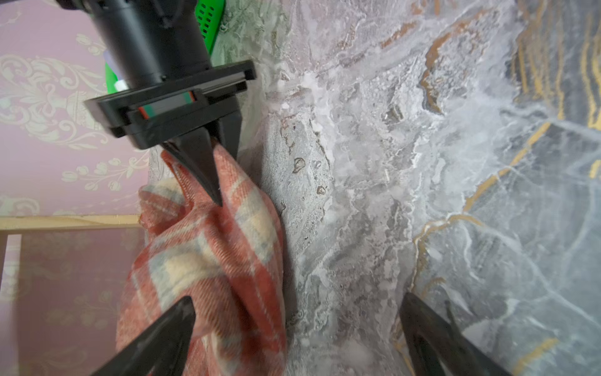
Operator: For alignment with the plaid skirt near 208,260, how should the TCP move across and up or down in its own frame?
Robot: 62 millimeters to the left, then 21 millimeters down
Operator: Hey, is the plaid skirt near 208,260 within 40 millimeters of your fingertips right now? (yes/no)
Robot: No
